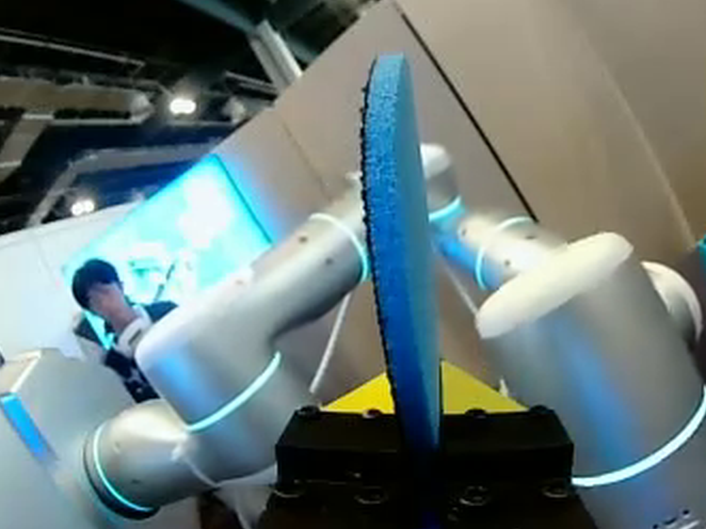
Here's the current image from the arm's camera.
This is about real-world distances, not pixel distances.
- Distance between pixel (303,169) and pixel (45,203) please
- ~4.69 meters
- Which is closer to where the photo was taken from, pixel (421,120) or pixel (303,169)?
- The closer one is pixel (421,120).
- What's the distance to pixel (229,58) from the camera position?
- It's 5.55 meters away.
